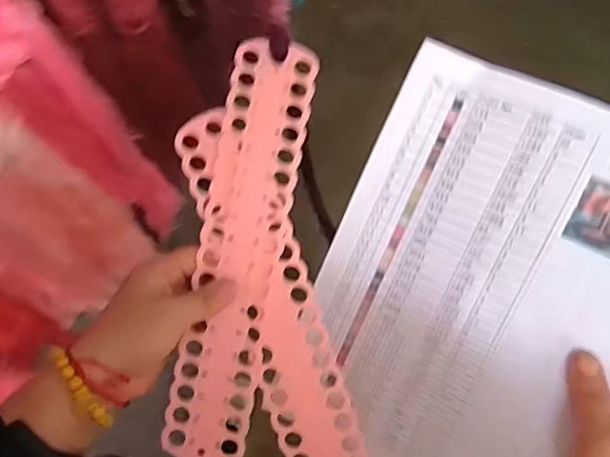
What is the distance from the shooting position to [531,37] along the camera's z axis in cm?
199.3

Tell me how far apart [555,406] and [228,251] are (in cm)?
23.9

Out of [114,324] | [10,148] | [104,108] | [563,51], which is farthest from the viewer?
[563,51]

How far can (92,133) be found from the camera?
1.897 feet

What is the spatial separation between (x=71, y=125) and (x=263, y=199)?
0.271 metres

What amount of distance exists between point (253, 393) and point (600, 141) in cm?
28.1

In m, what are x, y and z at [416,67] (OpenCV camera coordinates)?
(0.075, -0.109, 0.386)

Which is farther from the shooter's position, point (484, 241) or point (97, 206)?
point (97, 206)

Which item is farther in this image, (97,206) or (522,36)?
(522,36)

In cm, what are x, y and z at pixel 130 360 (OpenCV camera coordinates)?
(-10.9, 8.2, 34.8)

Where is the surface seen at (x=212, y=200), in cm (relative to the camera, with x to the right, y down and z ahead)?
(-6.4, -1.9, 38.8)

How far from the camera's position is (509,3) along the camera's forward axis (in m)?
1.956

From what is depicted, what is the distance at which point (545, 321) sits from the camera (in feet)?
1.248

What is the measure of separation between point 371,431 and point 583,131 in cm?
25.4

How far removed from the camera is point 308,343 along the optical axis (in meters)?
0.397

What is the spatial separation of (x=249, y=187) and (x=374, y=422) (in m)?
0.196

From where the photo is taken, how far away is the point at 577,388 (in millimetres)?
363

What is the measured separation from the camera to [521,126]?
0.380 m

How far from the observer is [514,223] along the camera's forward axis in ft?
1.249

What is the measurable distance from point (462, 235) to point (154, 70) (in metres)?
0.395

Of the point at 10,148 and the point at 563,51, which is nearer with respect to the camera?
the point at 10,148

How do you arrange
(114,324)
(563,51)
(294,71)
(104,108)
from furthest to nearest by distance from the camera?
(563,51)
(104,108)
(294,71)
(114,324)

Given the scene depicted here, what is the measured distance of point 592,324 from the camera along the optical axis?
1.213 feet
